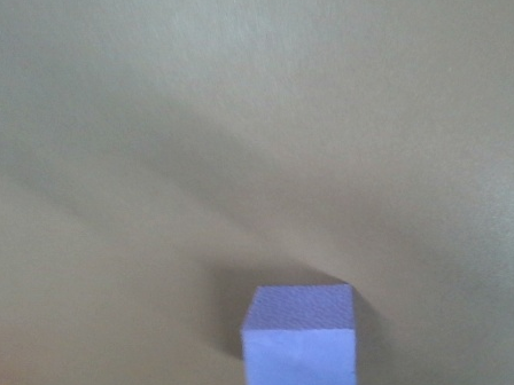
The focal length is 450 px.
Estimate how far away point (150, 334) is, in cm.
30.2
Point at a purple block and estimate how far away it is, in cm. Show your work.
Location: (298, 360)
Opposite edges: (243, 359), (355, 354)
Span in the image = sqrt((355 - 243)^2 + (359 - 354)^2) = 112 px
Physical span: about 5.9 cm
Depth = focal length * physical span / span in the image = 450 * 5.9 / 112 = 23.7 cm
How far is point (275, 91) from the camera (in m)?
0.251
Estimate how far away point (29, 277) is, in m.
0.294
